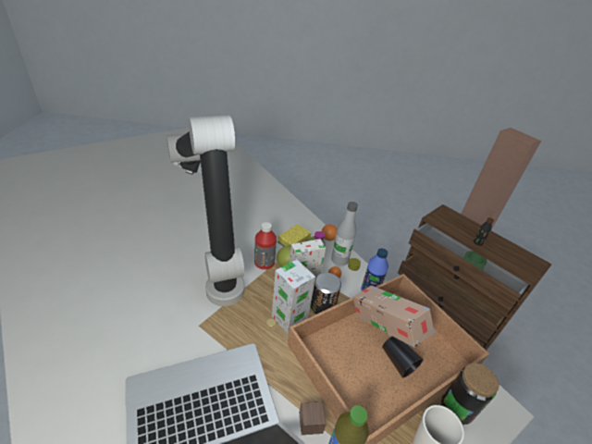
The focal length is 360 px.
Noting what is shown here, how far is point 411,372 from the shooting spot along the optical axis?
0.912 m

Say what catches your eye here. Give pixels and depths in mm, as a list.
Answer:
- bottle (265,247): 1089 mm
- cup (401,356): 881 mm
- sponge (294,236): 1245 mm

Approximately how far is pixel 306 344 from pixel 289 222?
517mm

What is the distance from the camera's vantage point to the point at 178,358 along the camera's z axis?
894 millimetres

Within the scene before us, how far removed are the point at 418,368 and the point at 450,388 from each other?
0.106 m

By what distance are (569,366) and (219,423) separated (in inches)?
84.39

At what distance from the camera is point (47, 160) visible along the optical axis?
152.6 cm

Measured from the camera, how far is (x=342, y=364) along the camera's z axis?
3.004 ft

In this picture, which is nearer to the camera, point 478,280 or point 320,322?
point 320,322

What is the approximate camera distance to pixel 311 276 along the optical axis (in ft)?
2.933

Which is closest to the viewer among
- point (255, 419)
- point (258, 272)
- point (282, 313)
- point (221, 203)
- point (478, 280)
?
point (255, 419)

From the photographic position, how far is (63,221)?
4.073ft

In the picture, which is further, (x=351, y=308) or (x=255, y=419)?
(x=351, y=308)

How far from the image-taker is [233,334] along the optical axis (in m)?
0.958

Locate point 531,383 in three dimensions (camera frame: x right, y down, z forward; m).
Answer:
(1.253, 0.859, 1.926)

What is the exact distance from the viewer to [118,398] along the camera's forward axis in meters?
0.808

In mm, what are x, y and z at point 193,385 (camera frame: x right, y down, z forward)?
(-235, 375, 832)

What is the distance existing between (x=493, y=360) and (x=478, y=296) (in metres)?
0.443
